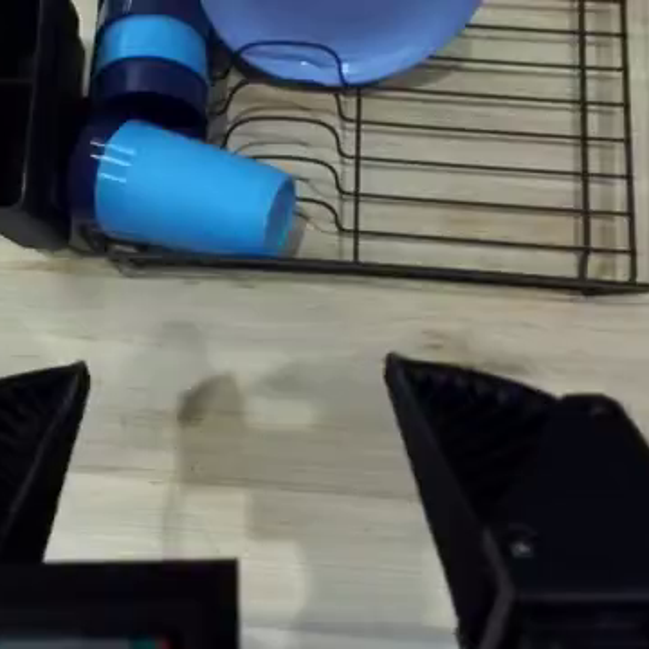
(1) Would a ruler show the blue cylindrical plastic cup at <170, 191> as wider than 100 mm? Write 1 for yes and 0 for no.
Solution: 0
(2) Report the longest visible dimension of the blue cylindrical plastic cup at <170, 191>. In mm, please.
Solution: approximately 131 mm
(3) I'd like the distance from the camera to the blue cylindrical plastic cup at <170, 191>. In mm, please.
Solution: approximately 370 mm
